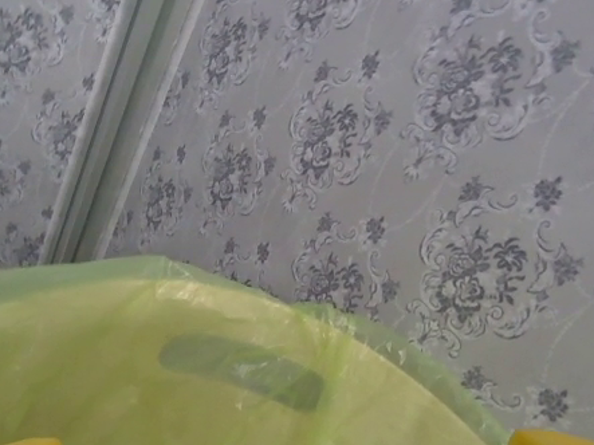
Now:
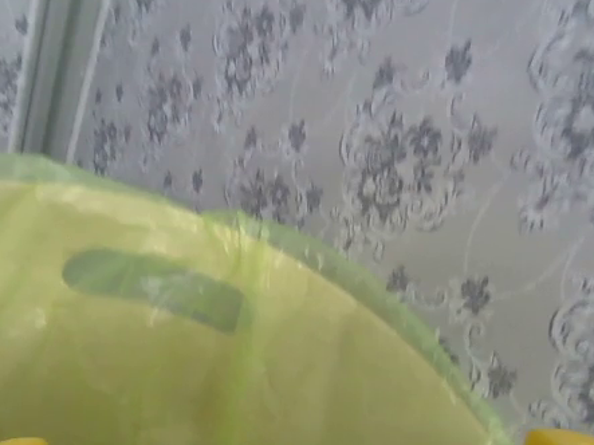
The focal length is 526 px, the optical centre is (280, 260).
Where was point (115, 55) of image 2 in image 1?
[180, 119]
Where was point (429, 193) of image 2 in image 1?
[511, 305]
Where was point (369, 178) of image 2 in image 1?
[449, 281]
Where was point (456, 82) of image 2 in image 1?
[544, 210]
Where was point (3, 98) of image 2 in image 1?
[61, 147]
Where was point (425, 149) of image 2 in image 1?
[509, 264]
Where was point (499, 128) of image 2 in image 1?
[586, 258]
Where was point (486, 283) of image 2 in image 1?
[564, 395]
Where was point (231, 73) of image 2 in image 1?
[307, 158]
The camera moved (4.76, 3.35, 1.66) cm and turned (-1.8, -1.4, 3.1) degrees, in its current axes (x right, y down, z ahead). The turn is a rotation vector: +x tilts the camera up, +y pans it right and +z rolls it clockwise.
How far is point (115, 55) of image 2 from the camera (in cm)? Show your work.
In image 1: (180, 119)
Lens distortion: small
Corrected for the turn = (180, 119) rotated by (1.8, 1.4, -3.1) degrees = (184, 107)
Shift in x = 184 - 115 = 69 px
Pixels from centre = 184 - 280 = -96 px
Depth = (focal length * move right - pixels from centre * move ahead) / shift = (526 * 4.76 - (-96) * 1.66) / 69 = (2503.76 - (-159.36)) / 69 = 2663.12 / 69 = 38.6 cm
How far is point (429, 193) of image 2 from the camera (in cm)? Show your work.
In image 1: (511, 305)
Lens distortion: small
Corrected for the turn = (511, 305) rotated by (1.8, 1.4, -3.1) degrees = (528, 276)
Shift in x = 528 - 429 = 99 px
Pixels from centre = 528 - 280 = 248 px
Depth = (focal length * move right - pixels from centre * move ahead) / shift = (526 * 4.76 - 248 * 1.66) / 99 = (2503.76 - 411.68) / 99 = 2092.08 / 99 = 21.1 cm
